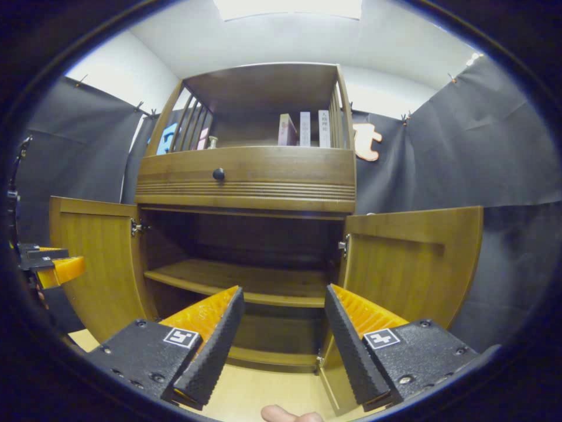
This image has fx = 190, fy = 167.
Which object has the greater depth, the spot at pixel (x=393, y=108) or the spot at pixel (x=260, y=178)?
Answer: the spot at pixel (x=393, y=108)
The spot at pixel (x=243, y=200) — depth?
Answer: 38.8 centimetres or so.
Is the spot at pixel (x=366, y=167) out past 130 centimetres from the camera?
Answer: no
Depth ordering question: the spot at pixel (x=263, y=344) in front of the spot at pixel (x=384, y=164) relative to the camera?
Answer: yes
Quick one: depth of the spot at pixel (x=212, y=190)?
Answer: Roughly 39.7 centimetres.
